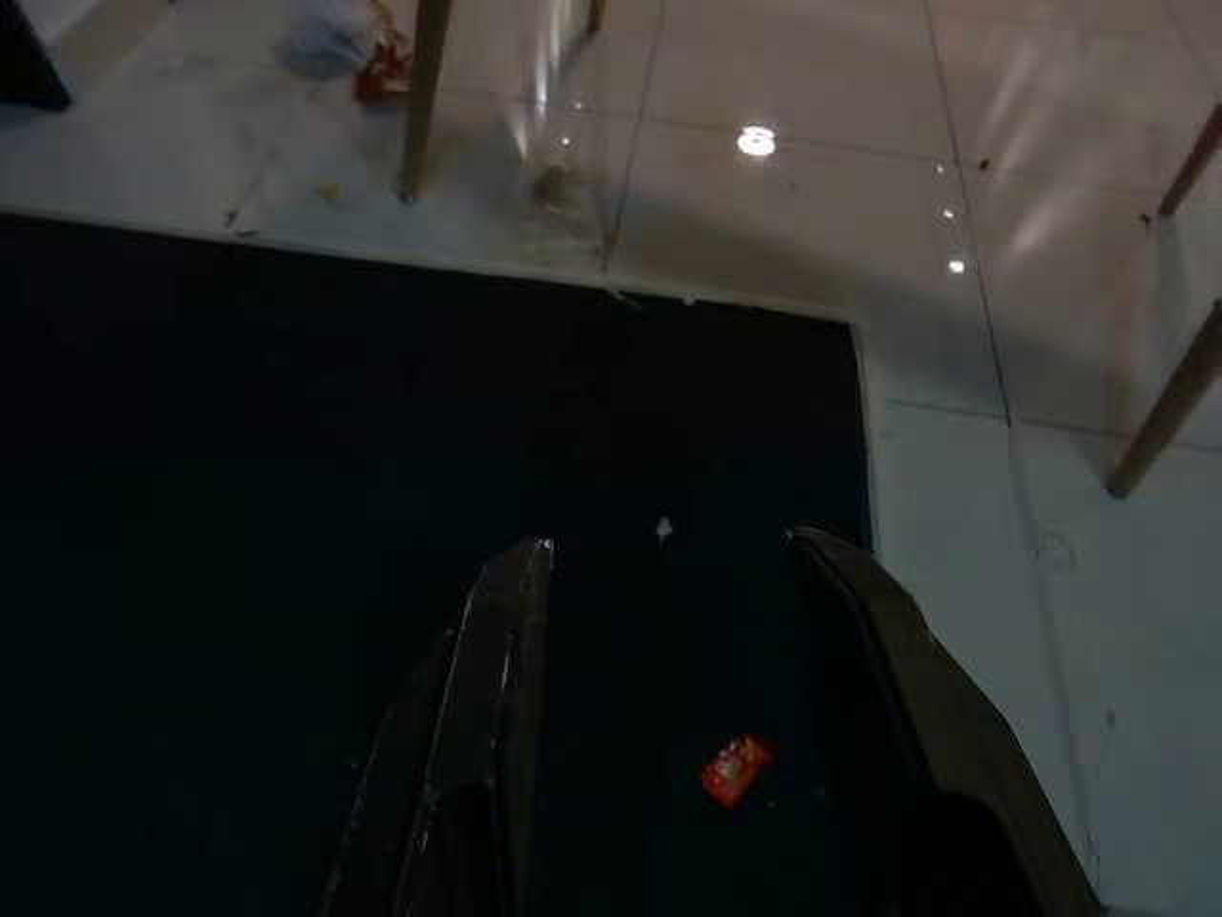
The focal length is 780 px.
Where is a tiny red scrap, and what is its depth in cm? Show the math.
Pixel: (732, 772)
Opposite edges: (711, 796), (760, 740)
Apparent size = sqrt((760 - 711)**2 + (796 - 740)**2) = 74 px
Actual size ~ 7.1 cm
Depth = focal length * actual size / apparent size = 780 * 7.1 / 74 = 74.8 cm
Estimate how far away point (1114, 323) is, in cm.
110.5
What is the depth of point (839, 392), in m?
0.993
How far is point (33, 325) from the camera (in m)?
0.951
